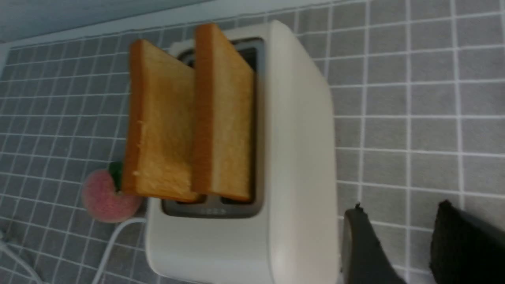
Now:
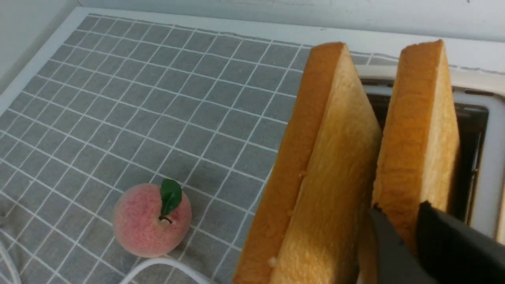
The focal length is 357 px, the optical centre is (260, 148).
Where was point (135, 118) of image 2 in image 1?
[79, 124]
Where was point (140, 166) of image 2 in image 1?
[96, 160]
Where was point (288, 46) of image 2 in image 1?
[177, 27]
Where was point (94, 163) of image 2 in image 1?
[61, 170]
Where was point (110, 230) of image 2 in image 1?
[89, 214]
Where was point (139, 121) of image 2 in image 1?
[83, 126]
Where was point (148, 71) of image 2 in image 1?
[77, 83]
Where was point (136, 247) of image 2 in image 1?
[105, 215]
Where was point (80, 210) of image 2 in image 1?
[62, 208]
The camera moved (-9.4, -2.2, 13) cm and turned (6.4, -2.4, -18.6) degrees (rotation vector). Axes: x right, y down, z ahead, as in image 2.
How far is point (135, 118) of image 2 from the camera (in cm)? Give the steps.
Match in image 1: (79, 124)
Lens distortion: small
Corrected for the turn = (79, 124) rotated by (-6.4, 2.4, 18.6) degrees = (109, 111)
Disparity in x = 109 - 135 = -26 px
Pixels from centre = 109 - 260 = -151 px
Depth = (focal length × move right - pixels from centre × move ahead) / disparity = (357 × (-9.4) - (-151) × 13) / (-26) = (-3355.8 - (-1963)) / (-26) = -1392.8 / (-26) = 53.6 cm
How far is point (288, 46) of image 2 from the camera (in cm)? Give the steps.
Match in image 1: (177, 27)
Lens distortion: small
Corrected for the turn = (177, 27) rotated by (-6.4, 2.4, 18.6) degrees = (230, 53)
Disparity in x = 230 - 288 = -58 px
Pixels from centre = 230 - 260 = -30 px
Depth = (focal length × move right - pixels from centre × move ahead) / disparity = (357 × (-9.4) - (-30) × 13) / (-58) = (-3355.8 - (-390)) / (-58) = -2965.8 / (-58) = 51.1 cm
